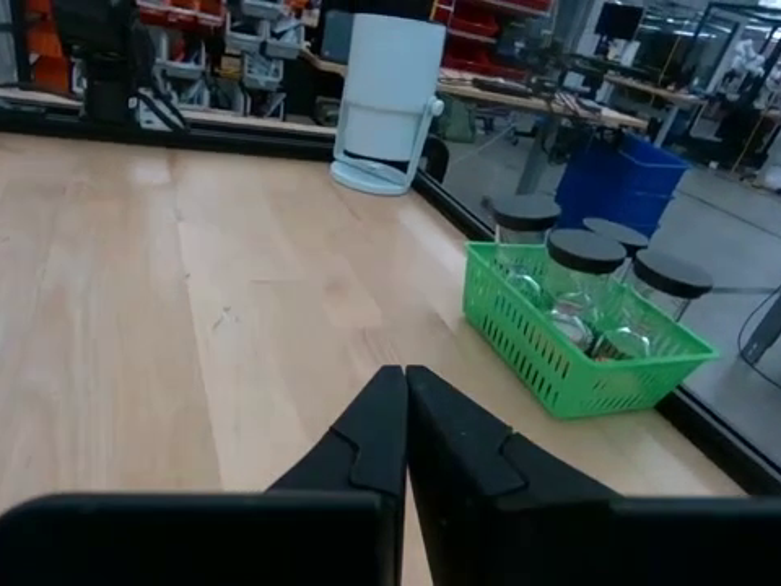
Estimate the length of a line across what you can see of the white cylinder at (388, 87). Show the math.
Actual span ≈ 10.0 cm
Edge pixels: (345, 81), (432, 95)
Span in the image = √((432 - 345)² + (95 - 81)²) = 88 px
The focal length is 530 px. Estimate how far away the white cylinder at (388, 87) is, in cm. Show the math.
Distance from the camera = focal length · actual span / span in the image = 530 · 10.0 / 88 = 60.2 cm
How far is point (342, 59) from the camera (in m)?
2.06
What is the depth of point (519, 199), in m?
0.38
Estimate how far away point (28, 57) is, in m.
2.21
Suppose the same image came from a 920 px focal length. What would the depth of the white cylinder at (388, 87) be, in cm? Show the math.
Distance from the camera = focal length · actual span / span in the image = 920 · 10.0 / 88 = 104.5 cm
